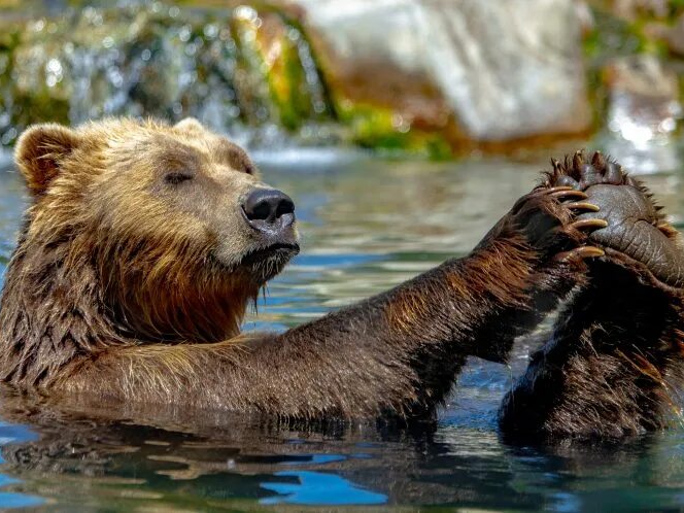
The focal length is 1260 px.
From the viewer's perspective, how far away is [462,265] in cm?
520

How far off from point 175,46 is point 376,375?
53.1 feet

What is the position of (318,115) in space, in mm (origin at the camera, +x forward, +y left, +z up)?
(21599, 396, 2407)

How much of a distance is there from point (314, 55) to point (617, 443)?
1746 centimetres

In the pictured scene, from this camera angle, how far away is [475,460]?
4.80 m

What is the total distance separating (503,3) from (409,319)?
19.6 m

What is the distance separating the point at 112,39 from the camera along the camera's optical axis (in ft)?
67.6

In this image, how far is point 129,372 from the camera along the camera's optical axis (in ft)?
19.1

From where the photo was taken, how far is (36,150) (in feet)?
21.7

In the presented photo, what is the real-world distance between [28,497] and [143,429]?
3.42 ft

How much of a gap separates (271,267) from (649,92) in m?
20.0

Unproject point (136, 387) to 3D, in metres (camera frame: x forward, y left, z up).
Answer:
(5.73, 0.93, -0.60)

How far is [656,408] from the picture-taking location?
211 inches

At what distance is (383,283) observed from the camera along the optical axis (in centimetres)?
940

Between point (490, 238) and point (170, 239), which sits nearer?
point (490, 238)

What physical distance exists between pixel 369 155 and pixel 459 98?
2.64 m

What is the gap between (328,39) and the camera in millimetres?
22301

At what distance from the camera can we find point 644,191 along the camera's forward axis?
5.25m

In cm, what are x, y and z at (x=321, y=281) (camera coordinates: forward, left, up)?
(968, 15, -19)

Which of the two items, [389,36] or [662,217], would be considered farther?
[389,36]

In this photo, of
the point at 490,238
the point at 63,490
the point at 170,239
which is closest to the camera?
the point at 63,490

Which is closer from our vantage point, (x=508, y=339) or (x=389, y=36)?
(x=508, y=339)

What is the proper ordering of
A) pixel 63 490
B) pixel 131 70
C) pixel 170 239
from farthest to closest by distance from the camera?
1. pixel 131 70
2. pixel 170 239
3. pixel 63 490
